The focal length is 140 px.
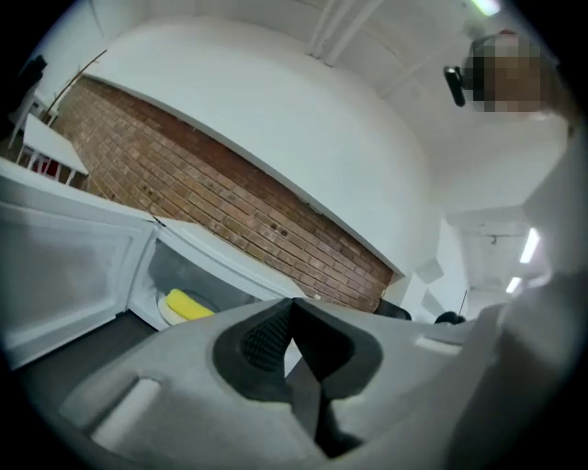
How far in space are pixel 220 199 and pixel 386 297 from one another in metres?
1.463

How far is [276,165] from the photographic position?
25.49 inches

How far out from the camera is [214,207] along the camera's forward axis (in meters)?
0.676

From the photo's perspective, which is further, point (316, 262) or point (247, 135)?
point (316, 262)

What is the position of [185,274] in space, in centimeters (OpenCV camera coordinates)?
(-39.3, 14.6, 41.5)

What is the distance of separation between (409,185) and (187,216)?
166.2 centimetres

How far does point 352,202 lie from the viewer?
78.1 cm

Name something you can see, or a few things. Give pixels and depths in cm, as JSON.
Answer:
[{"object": "corn", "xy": [188, 304], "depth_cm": 26.4}]

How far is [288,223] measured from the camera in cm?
80.1

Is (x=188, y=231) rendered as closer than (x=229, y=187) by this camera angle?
Yes

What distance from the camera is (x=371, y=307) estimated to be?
3.345 feet

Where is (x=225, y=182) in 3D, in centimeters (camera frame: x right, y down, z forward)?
(-37.7, -28.5, 69.3)

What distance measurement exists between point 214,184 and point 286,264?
61.0cm

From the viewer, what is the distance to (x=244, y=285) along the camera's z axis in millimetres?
273

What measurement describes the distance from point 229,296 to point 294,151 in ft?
2.423

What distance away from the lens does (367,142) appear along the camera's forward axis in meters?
0.846

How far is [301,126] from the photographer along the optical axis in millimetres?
692

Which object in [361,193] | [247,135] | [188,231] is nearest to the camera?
[188,231]
